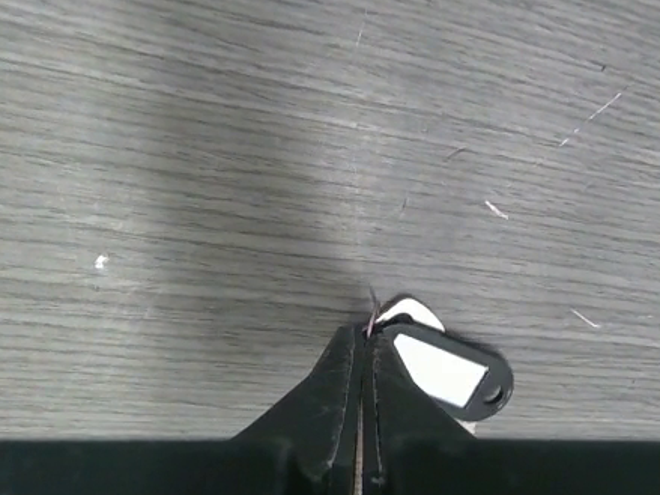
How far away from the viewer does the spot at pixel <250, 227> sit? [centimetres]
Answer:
Measured from the camera, the spot at pixel <250, 227> is 14.2 centimetres away.
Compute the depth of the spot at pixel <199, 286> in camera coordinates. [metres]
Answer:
The range from the camera to the spot at pixel <199, 286> is 0.144 metres.
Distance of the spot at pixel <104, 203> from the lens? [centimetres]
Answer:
In this image, the depth of the spot at pixel <104, 203> is roughly 13.4 centimetres.
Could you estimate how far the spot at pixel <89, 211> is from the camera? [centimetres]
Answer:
The camera is separated from the spot at pixel <89, 211> by 13.4 centimetres.
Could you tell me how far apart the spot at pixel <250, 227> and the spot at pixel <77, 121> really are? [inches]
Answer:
The distance of the spot at pixel <250, 227> from the spot at pixel <77, 121> is about 1.7 inches.
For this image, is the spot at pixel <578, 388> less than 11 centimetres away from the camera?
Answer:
Nope
